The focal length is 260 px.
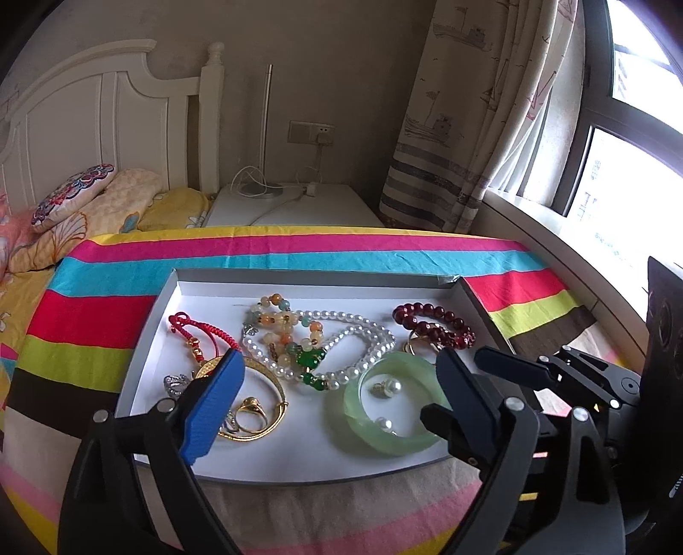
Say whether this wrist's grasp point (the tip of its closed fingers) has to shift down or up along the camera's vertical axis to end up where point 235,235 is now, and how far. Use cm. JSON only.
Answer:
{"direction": "up", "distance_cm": 9.5}

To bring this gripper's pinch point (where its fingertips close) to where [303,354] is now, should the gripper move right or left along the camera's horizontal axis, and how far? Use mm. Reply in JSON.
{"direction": "left", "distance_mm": 26}

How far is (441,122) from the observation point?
0.634 m

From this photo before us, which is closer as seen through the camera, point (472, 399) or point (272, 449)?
point (472, 399)

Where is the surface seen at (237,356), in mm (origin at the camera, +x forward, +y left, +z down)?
(100, 43, 31)

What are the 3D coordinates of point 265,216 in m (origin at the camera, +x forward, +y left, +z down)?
(0.695, 0.207, -0.180)

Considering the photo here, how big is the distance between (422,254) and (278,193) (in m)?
0.635

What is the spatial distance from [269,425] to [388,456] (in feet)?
0.253

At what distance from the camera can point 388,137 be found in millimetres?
938

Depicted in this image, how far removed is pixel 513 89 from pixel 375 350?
0.633 metres

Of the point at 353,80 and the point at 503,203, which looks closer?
the point at 503,203

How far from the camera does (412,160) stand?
0.715 metres

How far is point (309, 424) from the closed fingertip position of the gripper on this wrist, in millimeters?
63

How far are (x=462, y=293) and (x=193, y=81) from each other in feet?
3.238

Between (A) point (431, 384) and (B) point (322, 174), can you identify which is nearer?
(A) point (431, 384)

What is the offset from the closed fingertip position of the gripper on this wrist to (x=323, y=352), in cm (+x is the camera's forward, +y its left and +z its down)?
(4.9, 1.2, 1.5)

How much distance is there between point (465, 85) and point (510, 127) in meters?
0.263

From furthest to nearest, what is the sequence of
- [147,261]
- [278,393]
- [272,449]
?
[147,261]
[278,393]
[272,449]

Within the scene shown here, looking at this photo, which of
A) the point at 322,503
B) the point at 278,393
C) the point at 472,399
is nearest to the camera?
the point at 472,399

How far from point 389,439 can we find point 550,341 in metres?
0.260

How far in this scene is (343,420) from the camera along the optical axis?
155mm

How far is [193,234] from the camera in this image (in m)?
0.308

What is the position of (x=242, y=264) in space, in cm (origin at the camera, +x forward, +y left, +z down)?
(27.5, 10.7, -1.9)

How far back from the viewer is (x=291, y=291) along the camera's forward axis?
234 millimetres

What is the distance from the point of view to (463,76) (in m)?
0.530

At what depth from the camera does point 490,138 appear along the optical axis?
473 mm

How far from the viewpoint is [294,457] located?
0.130 m
